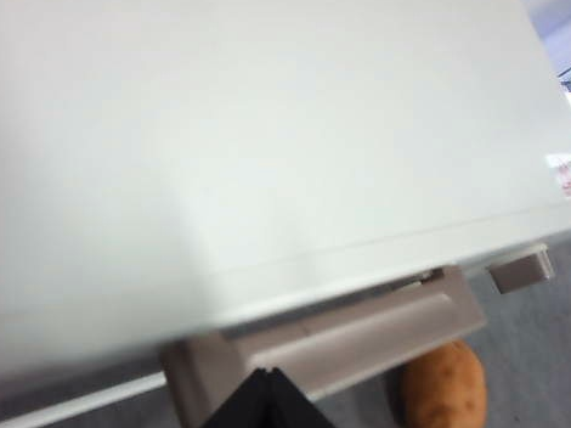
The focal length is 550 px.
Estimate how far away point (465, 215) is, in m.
0.208
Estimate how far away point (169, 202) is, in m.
0.136
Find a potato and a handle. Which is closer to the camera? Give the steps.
Potato: at (444, 396), depth ≈ 40.3 cm
Handle: at (355, 336), depth ≈ 17.5 cm
Depths: 17.5 < 40.3
Closer to the camera: handle
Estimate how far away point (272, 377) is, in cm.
12.3
